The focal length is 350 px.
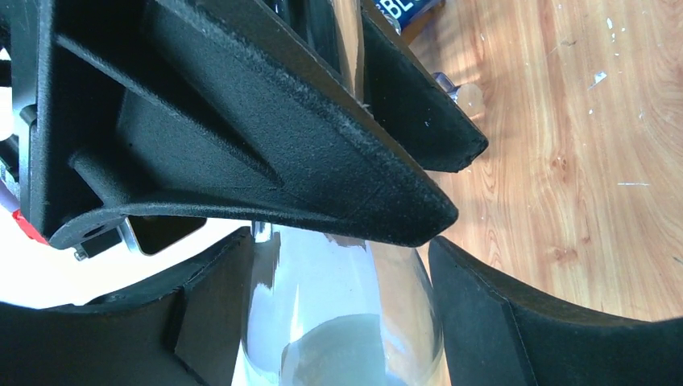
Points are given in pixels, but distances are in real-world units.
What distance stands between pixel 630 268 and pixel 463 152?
11.09 inches

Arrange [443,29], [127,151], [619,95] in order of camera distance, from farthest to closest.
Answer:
[443,29] → [619,95] → [127,151]

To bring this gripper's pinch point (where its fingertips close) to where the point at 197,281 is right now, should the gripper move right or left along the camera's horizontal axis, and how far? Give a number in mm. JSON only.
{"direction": "left", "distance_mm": 38}

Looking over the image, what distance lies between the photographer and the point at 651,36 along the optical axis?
0.835 ft

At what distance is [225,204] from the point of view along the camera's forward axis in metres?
0.08

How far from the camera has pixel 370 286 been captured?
11.8 centimetres

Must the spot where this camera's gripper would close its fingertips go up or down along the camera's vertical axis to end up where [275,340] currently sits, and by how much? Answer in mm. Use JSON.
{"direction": "down", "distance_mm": 31}

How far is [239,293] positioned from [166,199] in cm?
4.6

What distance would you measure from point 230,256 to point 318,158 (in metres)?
0.06

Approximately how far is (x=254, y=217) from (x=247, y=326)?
0.06 metres

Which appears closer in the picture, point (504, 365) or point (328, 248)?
point (504, 365)

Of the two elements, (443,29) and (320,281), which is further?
(443,29)

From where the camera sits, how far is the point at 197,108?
0.233 feet

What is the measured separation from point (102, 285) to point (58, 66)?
0.69 m

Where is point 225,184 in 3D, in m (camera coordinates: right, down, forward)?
(-0.028, -0.003, 0.081)

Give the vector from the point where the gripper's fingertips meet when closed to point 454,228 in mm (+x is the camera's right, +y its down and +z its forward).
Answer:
(157, 29, 358)

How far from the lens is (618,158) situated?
28.6 centimetres

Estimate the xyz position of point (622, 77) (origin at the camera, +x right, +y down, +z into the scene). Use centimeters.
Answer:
(22.1, -9.6, 27.6)

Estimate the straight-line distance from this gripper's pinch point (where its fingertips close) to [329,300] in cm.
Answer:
3.7

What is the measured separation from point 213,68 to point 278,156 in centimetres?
2.1

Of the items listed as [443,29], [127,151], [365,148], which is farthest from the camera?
[443,29]

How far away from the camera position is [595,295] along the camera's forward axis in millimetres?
317

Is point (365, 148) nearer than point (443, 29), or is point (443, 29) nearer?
point (365, 148)

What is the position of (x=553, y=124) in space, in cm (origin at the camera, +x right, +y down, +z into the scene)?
(20.2, -7.1, 33.9)

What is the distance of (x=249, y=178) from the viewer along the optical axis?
7.6cm

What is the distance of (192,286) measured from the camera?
0.281ft

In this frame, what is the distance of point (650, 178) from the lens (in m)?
0.27
